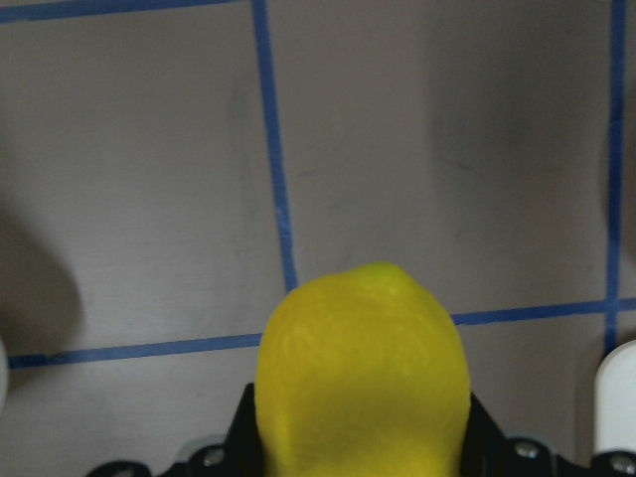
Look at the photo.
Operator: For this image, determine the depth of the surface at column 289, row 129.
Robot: About 315 millimetres.
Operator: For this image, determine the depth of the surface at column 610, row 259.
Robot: About 342 millimetres.
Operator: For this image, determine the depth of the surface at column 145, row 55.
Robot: About 301 millimetres.
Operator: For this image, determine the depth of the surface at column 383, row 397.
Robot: About 132 millimetres.
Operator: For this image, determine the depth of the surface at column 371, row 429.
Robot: About 131 millimetres.
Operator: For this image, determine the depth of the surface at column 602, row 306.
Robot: About 350 millimetres.
